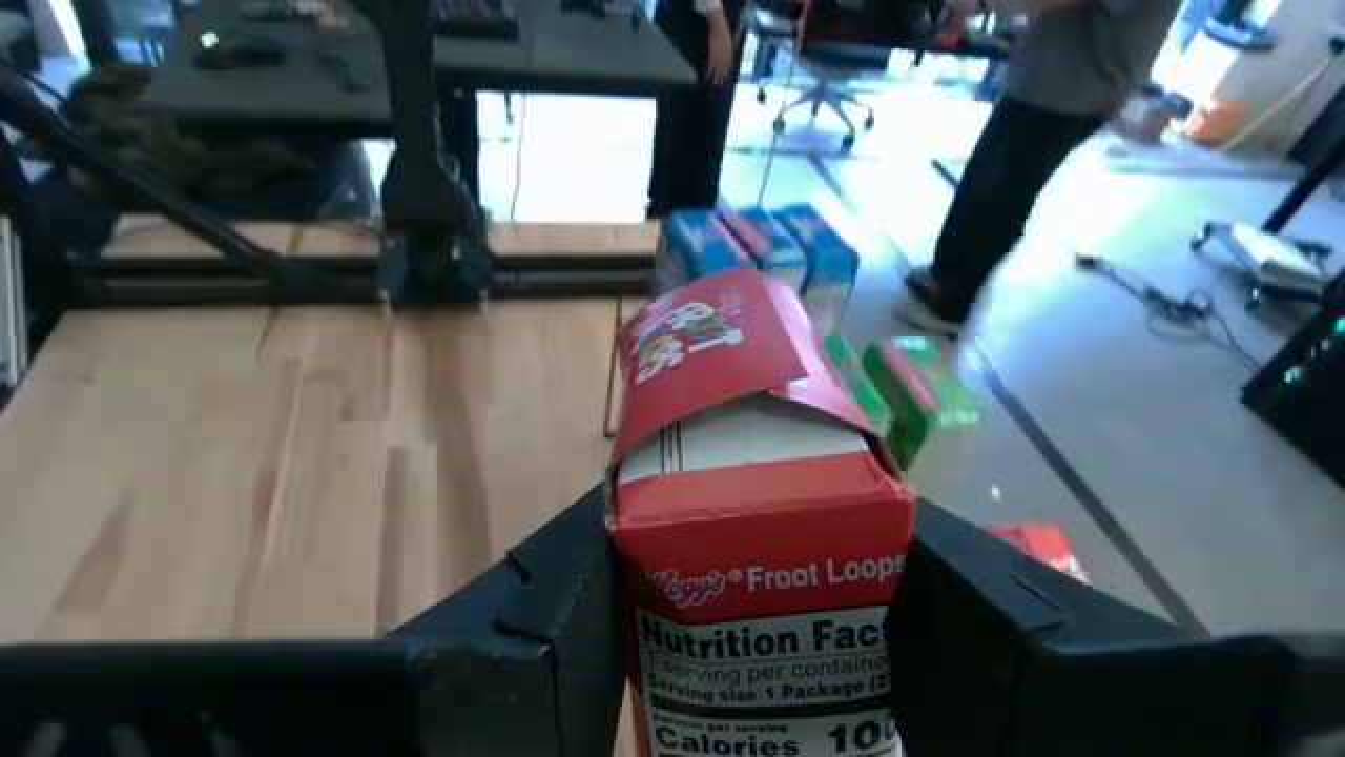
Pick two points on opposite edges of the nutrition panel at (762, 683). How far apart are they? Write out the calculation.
Real size ≈ 3.1 cm
Endpoints: (642, 685), (890, 681)
Size in the image = √((890 - 642)² + (685 - 681)²) = 248 px
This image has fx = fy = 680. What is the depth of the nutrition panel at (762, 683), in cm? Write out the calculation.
Distance = focal length · real size / size in the image = 680 · 3.1 / 248 = 8.5 cm
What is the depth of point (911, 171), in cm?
348.0
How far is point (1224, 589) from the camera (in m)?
1.764
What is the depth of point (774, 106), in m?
3.738
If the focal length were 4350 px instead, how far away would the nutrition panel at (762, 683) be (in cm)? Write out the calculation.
Distance = focal length · real size / size in the image = 4350 · 3.1 / 248 = 54.4 cm
